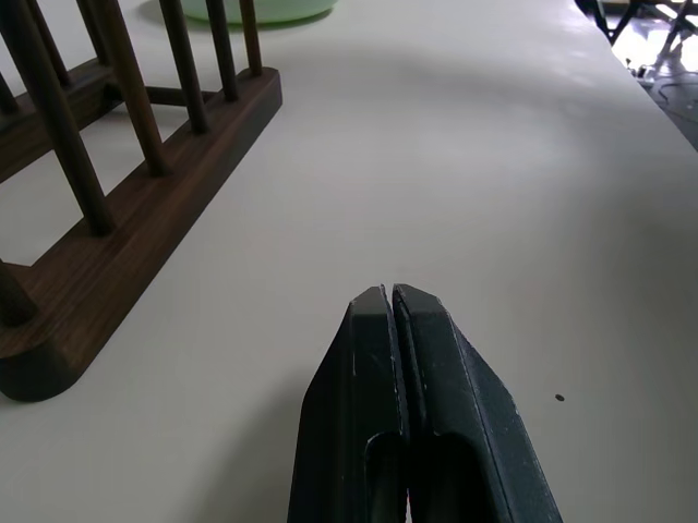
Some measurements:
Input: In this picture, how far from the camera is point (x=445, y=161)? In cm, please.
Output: 20.6 cm
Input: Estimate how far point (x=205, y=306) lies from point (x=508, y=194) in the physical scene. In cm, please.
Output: 13.2 cm
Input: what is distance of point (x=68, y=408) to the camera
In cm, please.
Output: 11.3 cm
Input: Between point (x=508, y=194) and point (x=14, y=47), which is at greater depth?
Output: point (x=508, y=194)
